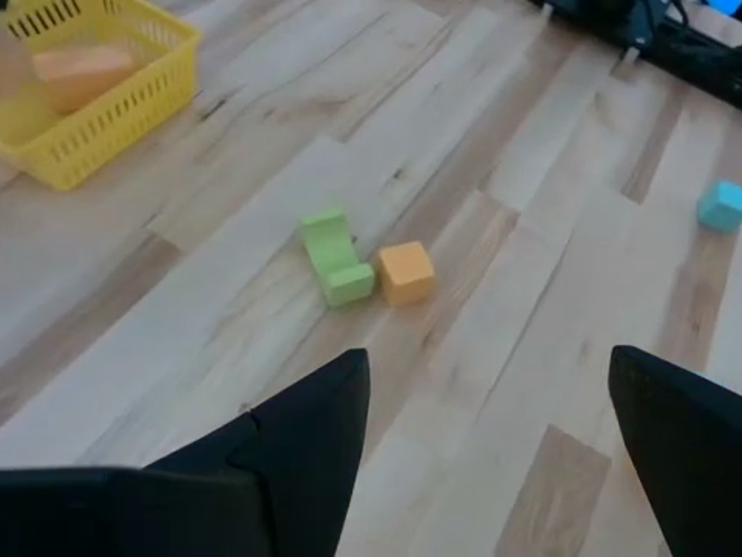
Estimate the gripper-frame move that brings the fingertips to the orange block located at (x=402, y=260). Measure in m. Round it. 0.04 meters left, 0.04 meters down and 0.22 meters forward
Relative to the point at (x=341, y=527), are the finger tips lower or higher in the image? higher
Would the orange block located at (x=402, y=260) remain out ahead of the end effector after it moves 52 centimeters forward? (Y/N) N
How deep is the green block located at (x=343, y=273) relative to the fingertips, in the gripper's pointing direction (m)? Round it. 0.21 meters
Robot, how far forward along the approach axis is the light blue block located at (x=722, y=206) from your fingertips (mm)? 331 millimeters
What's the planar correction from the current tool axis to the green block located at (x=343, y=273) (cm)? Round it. 7 centimeters left and 5 centimeters down
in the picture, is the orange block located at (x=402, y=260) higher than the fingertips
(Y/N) Y
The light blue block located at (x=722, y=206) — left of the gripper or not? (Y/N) N
